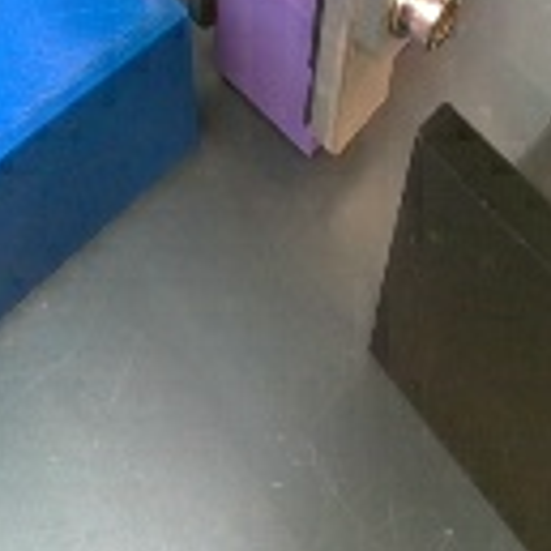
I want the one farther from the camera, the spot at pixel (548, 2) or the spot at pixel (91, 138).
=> the spot at pixel (548, 2)
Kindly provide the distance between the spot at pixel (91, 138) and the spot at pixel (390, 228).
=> 64 mm
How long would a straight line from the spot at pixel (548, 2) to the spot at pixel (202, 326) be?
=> 113 mm
